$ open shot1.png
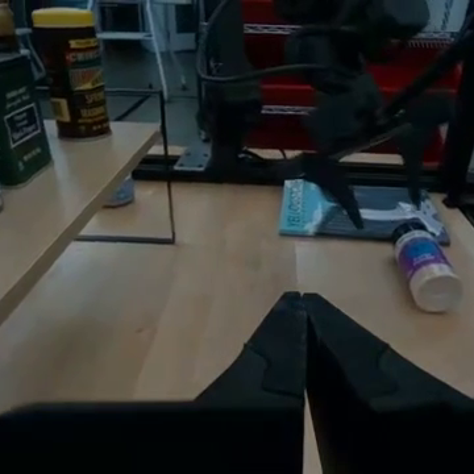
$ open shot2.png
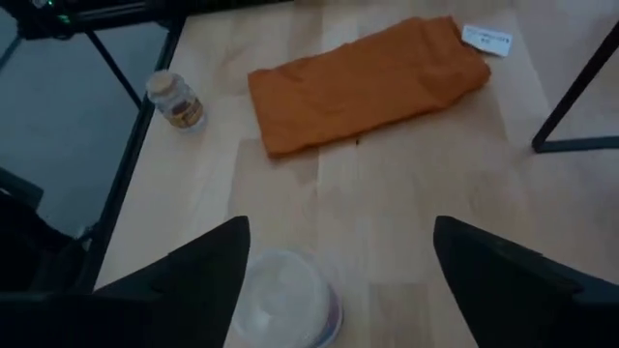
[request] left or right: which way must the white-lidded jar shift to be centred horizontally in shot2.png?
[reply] right
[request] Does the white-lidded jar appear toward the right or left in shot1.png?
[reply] right
